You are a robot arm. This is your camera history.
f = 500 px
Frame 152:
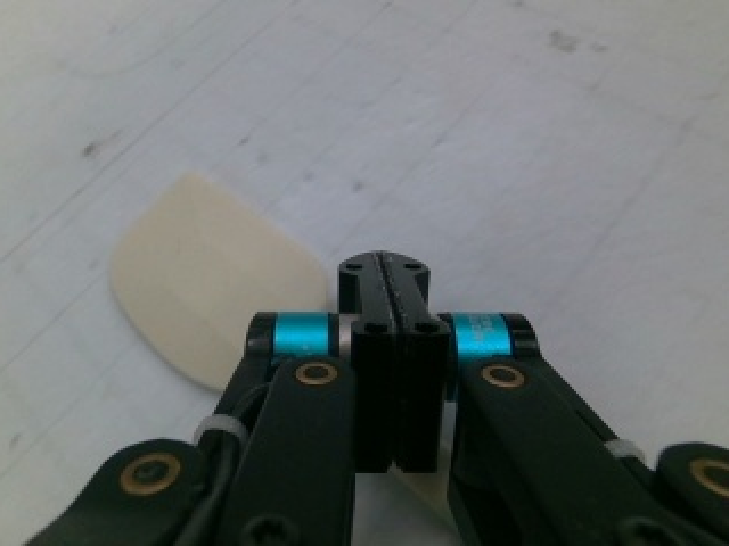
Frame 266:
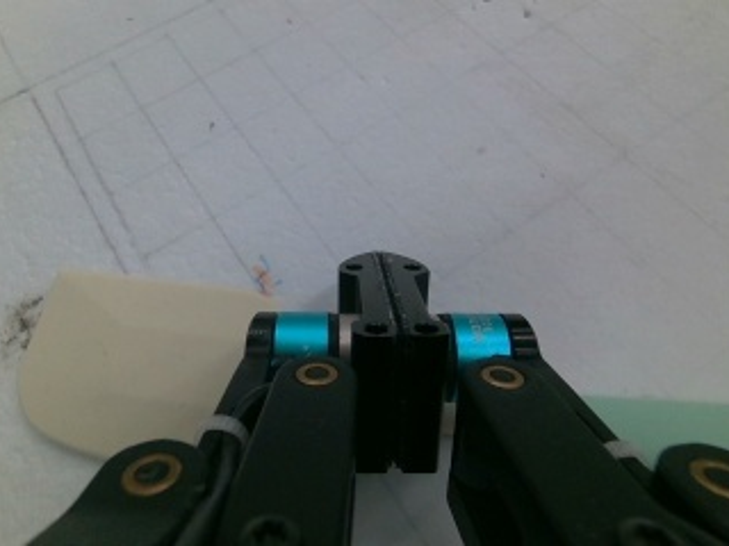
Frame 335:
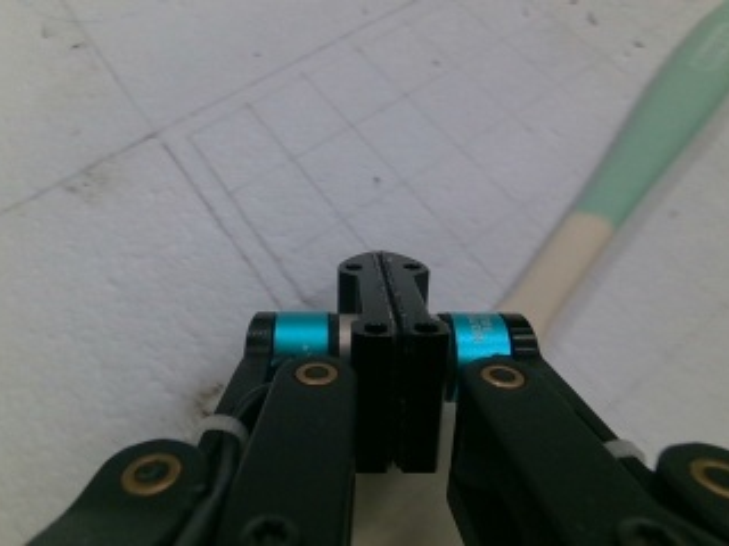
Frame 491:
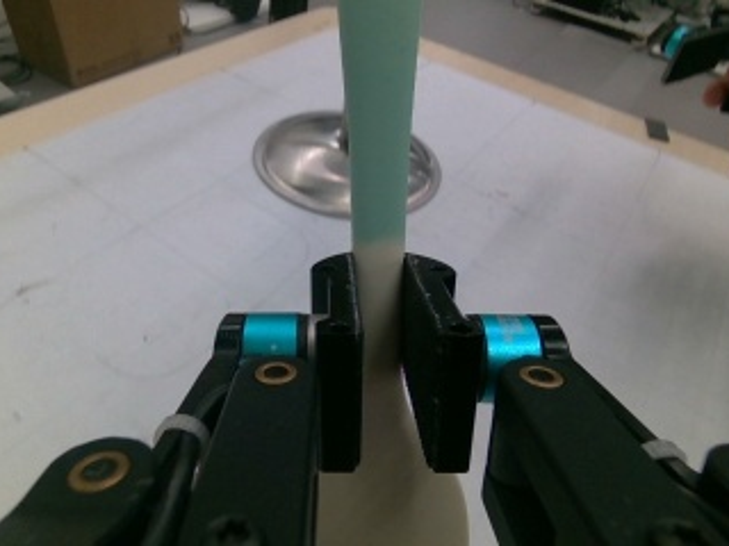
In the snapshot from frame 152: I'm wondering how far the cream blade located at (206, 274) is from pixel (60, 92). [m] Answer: 0.102 metres.
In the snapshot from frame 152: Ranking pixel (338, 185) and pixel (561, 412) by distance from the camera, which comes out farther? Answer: Pixel (338, 185).
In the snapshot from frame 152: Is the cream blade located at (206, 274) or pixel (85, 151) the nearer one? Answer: The cream blade located at (206, 274).
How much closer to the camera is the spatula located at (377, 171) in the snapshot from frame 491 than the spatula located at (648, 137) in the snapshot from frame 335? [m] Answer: 0.053 metres.
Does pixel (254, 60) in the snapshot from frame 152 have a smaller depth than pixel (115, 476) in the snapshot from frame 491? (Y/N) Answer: N.
